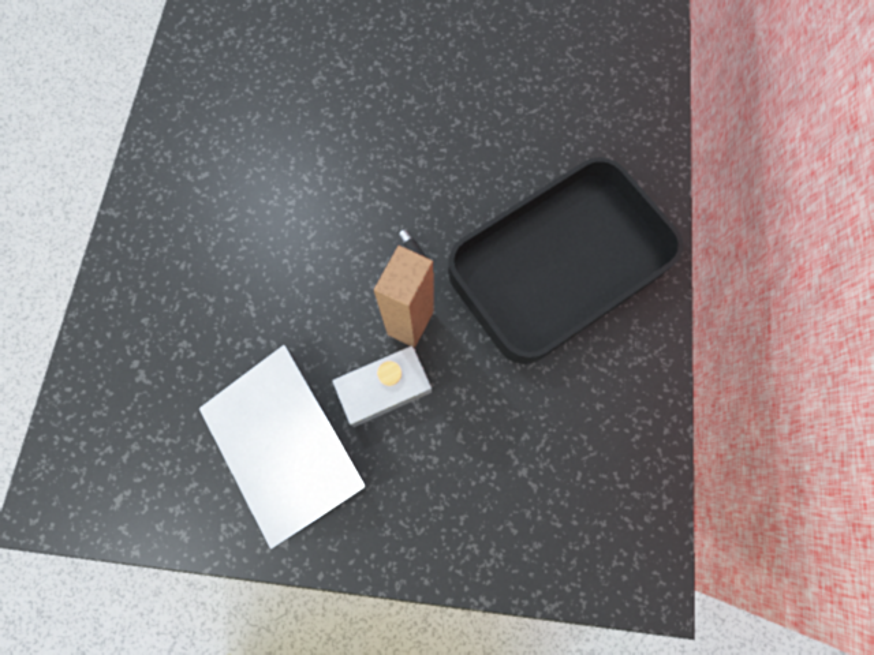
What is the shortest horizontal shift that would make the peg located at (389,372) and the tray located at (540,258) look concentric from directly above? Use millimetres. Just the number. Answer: 219
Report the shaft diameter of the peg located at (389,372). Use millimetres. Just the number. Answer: 23
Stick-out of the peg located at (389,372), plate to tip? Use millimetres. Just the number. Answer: 7
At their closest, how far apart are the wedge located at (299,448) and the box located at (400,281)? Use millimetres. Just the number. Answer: 93
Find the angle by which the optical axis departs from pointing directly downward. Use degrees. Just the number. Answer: 16
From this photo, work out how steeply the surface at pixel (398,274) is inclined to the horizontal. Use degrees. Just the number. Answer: 0
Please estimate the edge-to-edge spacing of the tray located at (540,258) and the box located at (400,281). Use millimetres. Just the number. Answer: 33
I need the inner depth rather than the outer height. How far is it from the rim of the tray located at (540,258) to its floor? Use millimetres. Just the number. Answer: 27
